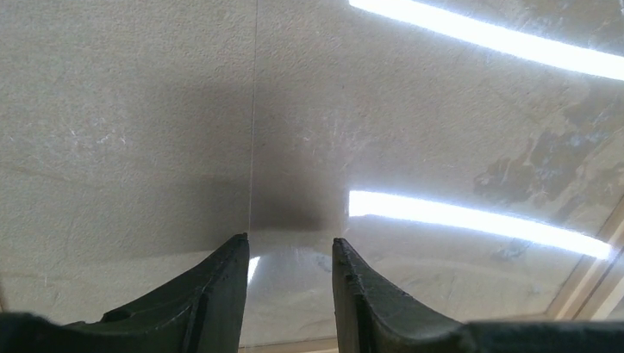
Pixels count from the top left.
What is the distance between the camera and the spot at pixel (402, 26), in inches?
5
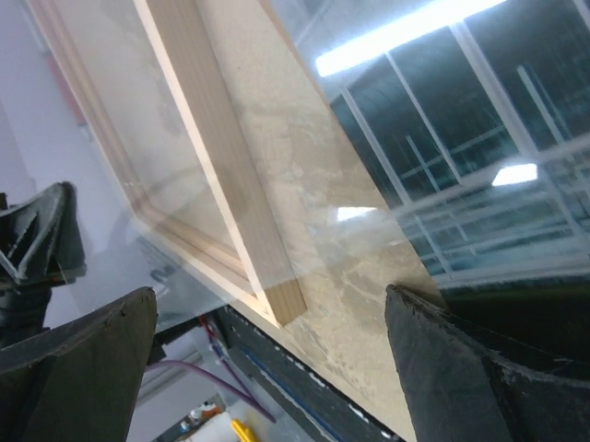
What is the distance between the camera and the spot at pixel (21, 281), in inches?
12
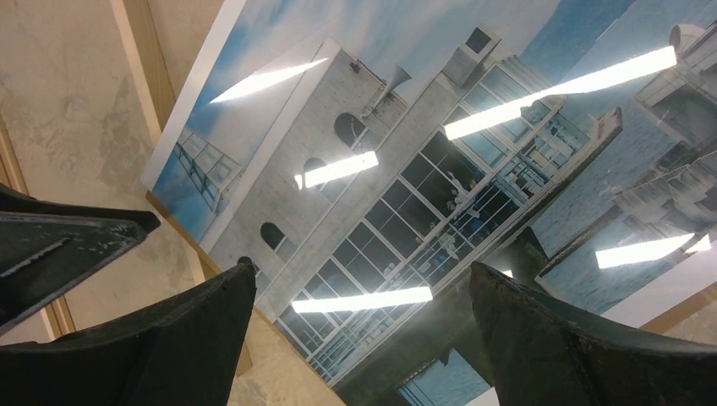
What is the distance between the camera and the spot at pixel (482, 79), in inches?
7
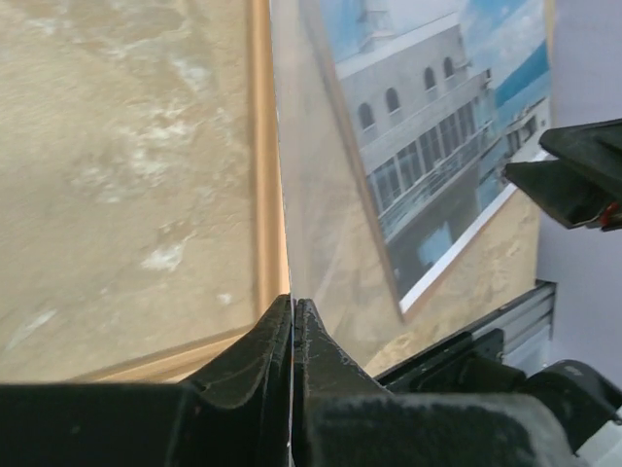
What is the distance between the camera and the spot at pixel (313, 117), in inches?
11
